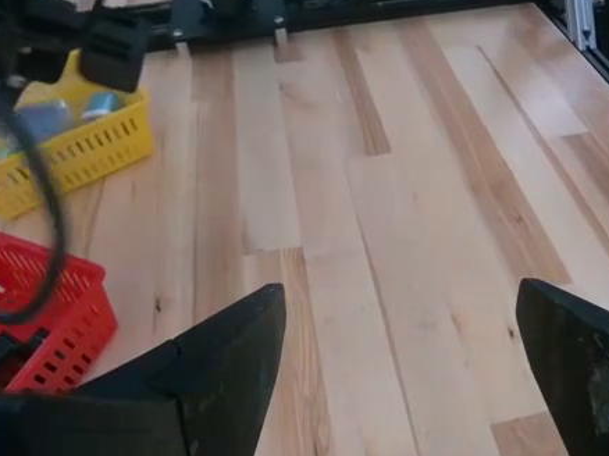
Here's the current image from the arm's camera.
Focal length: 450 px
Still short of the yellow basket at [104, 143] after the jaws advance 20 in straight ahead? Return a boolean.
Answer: false
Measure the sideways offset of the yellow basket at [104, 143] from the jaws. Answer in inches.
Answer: left: 8.6 in
